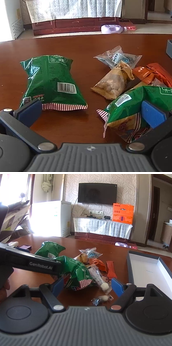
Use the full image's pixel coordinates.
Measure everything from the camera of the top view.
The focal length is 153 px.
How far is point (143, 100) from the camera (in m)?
0.15
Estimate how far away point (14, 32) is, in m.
1.84
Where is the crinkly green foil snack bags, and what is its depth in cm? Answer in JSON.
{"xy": [51, 80], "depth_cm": 25.6}
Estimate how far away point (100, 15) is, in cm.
188.7
